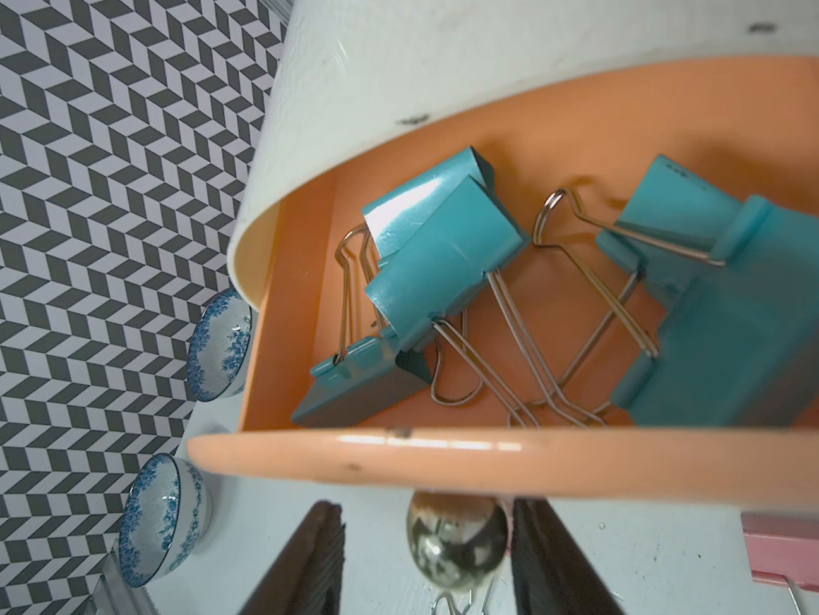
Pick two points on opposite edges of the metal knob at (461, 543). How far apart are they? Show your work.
Real size: about 1.9 cm
Edges: (407, 540), (506, 546)
Size in pixels = sqrt((506 - 407)^2 + (546 - 540)^2) = 99 px
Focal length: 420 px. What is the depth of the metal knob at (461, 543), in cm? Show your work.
Depth = focal length * real size / size in pixels = 420 * 1.9 / 99 = 8.1 cm
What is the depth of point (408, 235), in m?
0.145
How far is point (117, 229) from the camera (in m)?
0.534
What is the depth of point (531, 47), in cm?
6.9
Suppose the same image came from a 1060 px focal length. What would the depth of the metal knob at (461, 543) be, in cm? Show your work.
Depth = focal length * real size / size in pixels = 1060 * 1.9 / 99 = 20.3 cm
